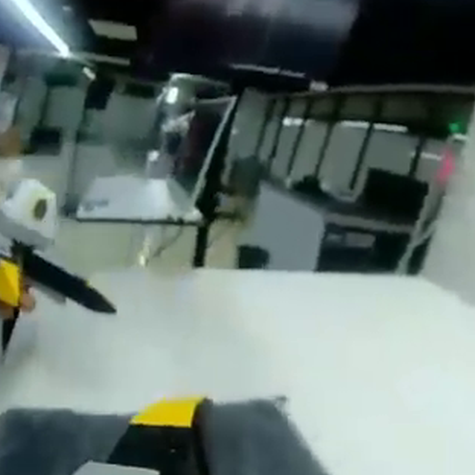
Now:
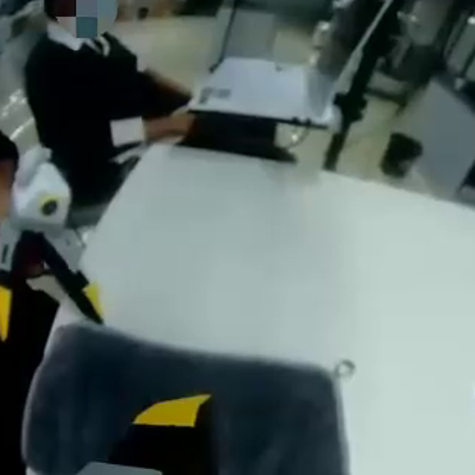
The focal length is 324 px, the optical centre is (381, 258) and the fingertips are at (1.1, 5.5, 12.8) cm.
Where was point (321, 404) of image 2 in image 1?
[276, 427]
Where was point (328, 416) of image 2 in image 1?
[288, 436]
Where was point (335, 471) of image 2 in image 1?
out of view
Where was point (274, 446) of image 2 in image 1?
[250, 470]
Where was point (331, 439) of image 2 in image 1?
[302, 453]
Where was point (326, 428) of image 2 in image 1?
[292, 445]
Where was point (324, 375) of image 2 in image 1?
[267, 405]
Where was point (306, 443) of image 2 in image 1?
[280, 461]
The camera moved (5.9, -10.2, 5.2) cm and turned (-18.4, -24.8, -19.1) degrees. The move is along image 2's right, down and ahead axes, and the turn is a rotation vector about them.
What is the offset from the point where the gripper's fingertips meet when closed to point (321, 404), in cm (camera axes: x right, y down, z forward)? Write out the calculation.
Match in image 1: (276, 427)
Lens distortion: significant, but it mostly cancels in the depth
Corrected for the turn = (276, 427) rotated by (18.4, 24.8, 19.1) degrees = (395, 290)
Disparity in y = 290 - 404 = -114 px
Pixels from centre = 290 - 258 = 32 px
Depth = (focal length * move down - pixels from centre * move ahead) / disparity = (324 * (-10.2) - 32 * 5.2) / (-114) = (-3304.8 - 166.4) / (-114) = -3471.2 / (-114) = 30.4 cm
Right of the camera ~ -6.1 cm
Down from the camera ~ 14.9 cm
From the fingertips = (right, down, depth) - fingertips = (-6.1, 14.9, 30.4) - (1.1, 5.5, 12.8) = (-7.2, 9.4, 17.6) cm
Is that point where the fingertips would close? no
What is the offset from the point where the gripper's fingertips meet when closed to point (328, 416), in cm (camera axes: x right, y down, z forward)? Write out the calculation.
Match in image 1: (288, 436)
Lens distortion: significant, but it mostly cancels in the depth
Corrected for the turn = (288, 436) rotated by (18.4, 24.8, 19.1) degrees = (402, 301)
Disparity in y = 301 - 416 = -115 px
Pixels from centre = 301 - 258 = 43 px
Depth = (focal length * move down - pixels from centre * move ahead) / disparity = (324 * (-10.2) - 43 * 5.2) / (-115) = (-3304.8 - 223.6) / (-115) = -3528.4 / (-115) = 30.7 cm
Right of the camera ~ -5.6 cm
Down from the camera ~ 16.5 cm
From the fingertips = (right, down, depth) - fingertips = (-5.6, 16.5, 30.7) - (1.1, 5.5, 12.8) = (-6.7, 11.0, 17.9) cm
Is that point where the fingertips would close? no
